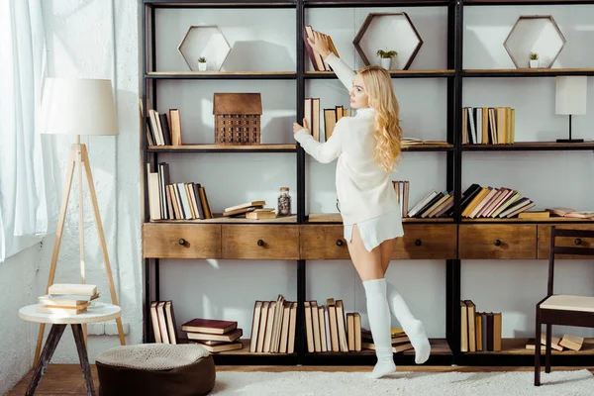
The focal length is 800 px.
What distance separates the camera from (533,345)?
5.11m

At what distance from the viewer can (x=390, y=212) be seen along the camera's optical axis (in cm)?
455

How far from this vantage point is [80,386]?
14.9 ft

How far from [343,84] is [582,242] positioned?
1.79 m

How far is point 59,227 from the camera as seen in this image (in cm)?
458

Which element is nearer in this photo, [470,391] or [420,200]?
[470,391]

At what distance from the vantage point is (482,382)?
4570 millimetres

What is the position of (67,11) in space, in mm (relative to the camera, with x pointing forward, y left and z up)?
(4926, 1404, 1144)

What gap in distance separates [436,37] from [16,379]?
3306 mm

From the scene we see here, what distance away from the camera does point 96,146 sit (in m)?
4.97

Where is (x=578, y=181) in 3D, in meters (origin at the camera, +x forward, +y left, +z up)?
(5.27, -1.84, 0.11)

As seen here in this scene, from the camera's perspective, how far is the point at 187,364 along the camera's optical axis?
167 inches

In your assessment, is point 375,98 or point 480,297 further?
point 480,297

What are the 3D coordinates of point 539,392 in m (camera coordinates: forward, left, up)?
(4.37, -1.32, -1.06)

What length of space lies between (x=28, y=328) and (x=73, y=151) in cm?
110

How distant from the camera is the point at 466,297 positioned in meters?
5.32

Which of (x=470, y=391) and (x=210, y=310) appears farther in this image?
(x=210, y=310)

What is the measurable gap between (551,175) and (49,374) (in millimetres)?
3397

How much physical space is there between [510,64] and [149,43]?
7.65 feet

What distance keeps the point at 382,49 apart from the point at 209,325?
2070 mm

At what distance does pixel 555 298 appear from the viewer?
457 cm
